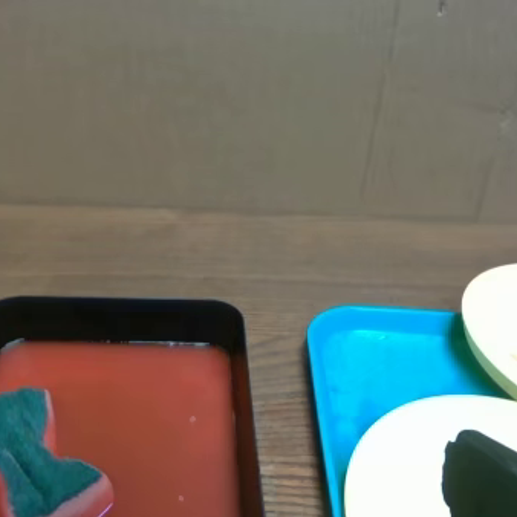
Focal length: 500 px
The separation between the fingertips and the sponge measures 175 mm.
